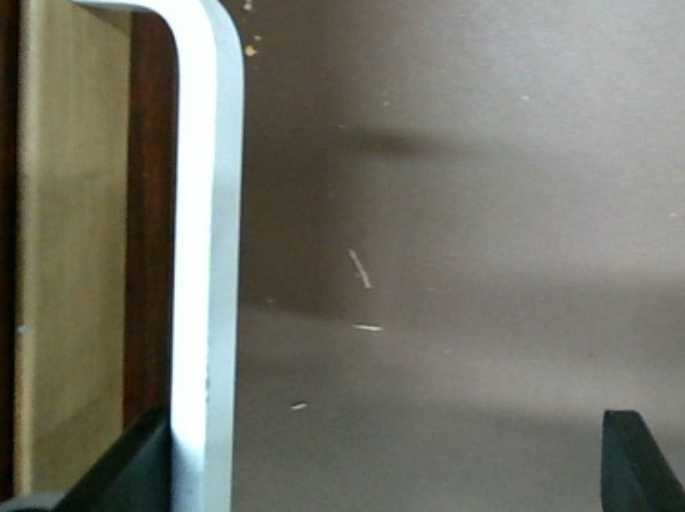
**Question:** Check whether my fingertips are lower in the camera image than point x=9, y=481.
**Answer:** No.

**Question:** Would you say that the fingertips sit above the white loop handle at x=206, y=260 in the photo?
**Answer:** No.

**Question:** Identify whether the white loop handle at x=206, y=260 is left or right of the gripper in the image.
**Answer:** Left for the white loop handle at x=206, y=260.

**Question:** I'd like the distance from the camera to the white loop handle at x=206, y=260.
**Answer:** Somewhere near 127 mm.

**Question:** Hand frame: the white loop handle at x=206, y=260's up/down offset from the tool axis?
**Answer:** 47 mm up in the wrist view.

